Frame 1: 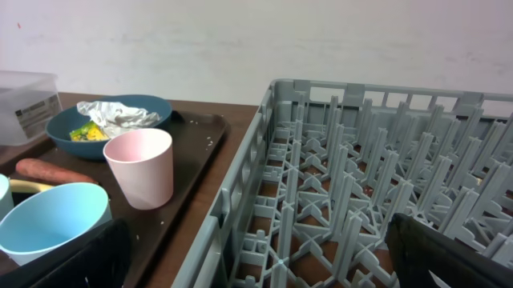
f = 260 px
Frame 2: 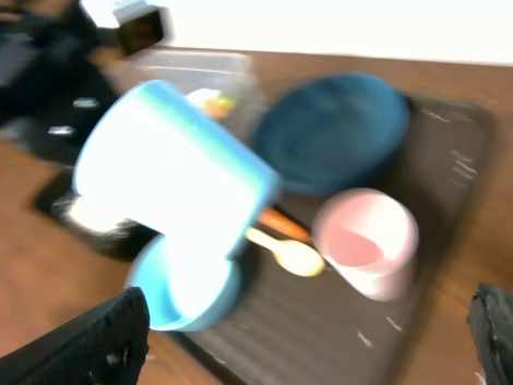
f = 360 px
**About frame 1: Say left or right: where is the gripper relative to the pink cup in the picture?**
Right

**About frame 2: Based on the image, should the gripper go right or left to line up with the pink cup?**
Right

